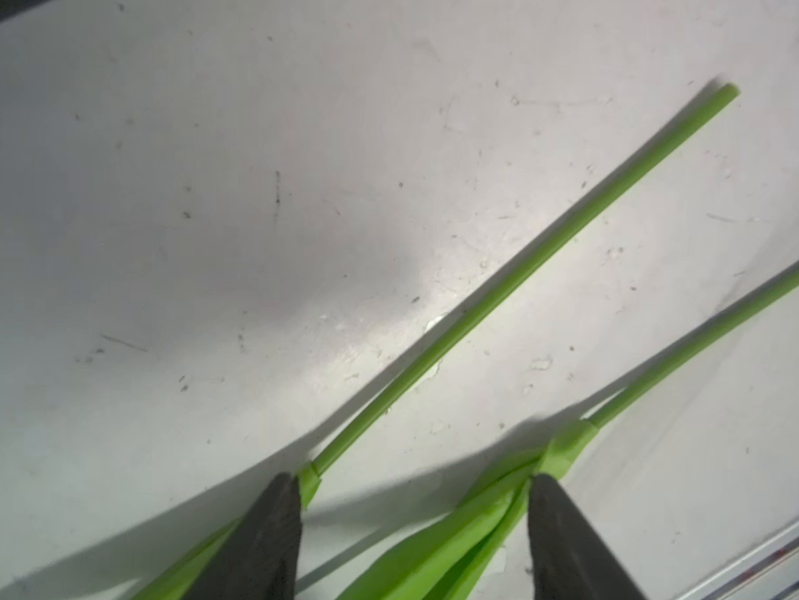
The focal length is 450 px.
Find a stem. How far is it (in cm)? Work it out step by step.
Position in the image: (680, 130)
Endpoints: (311, 466), (730, 84)
Span in the image = √((730 − 311)² + (466 − 84)²) = 567 px
Actual span ≈ 17.2 cm
Distance = focal length × actual span / span in the image = 450 × 17.2 / 567 = 13.7 cm
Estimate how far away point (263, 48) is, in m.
0.109
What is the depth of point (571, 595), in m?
0.073
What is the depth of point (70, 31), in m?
0.100
